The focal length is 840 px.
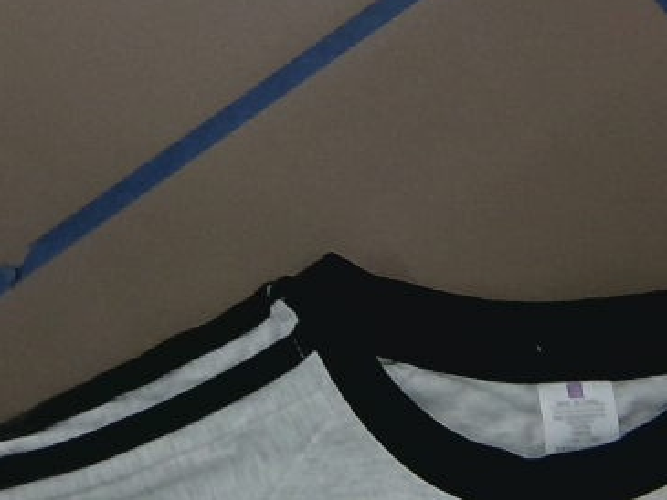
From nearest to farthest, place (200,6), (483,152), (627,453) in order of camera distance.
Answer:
(627,453), (483,152), (200,6)

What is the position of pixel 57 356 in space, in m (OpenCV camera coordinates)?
(-0.103, 0.040, 0.324)

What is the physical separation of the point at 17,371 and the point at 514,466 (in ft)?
0.61

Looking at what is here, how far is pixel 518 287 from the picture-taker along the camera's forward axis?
30.7 centimetres

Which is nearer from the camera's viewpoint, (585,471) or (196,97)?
(585,471)

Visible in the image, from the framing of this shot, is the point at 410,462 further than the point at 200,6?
No

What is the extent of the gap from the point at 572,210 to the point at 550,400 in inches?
2.73

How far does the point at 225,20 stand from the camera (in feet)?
1.09

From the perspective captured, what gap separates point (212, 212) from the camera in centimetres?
32.3

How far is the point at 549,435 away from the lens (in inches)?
11.67

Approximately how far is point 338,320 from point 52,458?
0.381 feet

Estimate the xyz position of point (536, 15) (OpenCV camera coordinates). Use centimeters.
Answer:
(7.8, -9.1, 31.9)

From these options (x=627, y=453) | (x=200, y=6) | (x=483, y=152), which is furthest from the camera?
(x=200, y=6)

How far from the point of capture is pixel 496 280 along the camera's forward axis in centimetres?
30.8

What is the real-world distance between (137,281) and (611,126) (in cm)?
18.7

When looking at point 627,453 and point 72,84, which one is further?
point 72,84

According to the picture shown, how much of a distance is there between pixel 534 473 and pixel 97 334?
0.17m

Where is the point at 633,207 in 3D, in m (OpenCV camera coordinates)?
(0.110, -0.016, 0.305)

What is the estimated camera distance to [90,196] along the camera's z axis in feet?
1.09

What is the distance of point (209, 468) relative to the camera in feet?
1.01

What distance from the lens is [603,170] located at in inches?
12.12

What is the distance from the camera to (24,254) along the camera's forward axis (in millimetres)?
332

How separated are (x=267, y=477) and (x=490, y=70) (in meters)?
0.17
